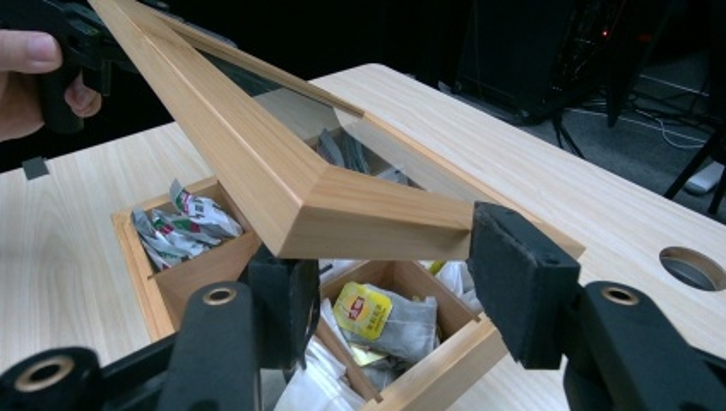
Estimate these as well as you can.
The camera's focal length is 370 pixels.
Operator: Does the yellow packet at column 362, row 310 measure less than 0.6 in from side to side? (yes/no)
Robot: No
